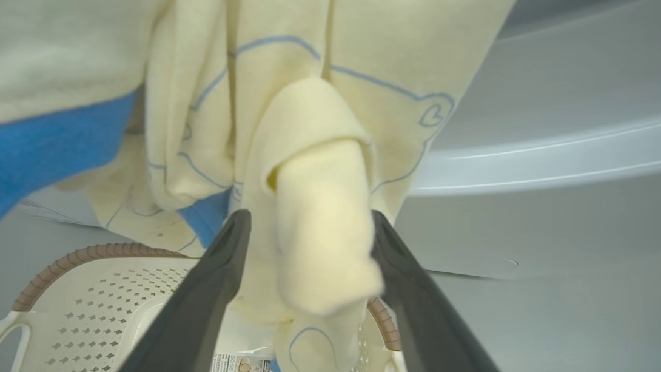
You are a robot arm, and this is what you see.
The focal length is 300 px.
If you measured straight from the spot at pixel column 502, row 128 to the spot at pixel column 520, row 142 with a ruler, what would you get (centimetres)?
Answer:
1.2
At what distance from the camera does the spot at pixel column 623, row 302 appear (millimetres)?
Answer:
406
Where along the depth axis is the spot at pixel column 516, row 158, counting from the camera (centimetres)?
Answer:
12.8
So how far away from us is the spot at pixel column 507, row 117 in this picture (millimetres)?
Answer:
114
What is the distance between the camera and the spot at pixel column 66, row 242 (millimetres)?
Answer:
318
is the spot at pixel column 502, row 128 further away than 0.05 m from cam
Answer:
yes
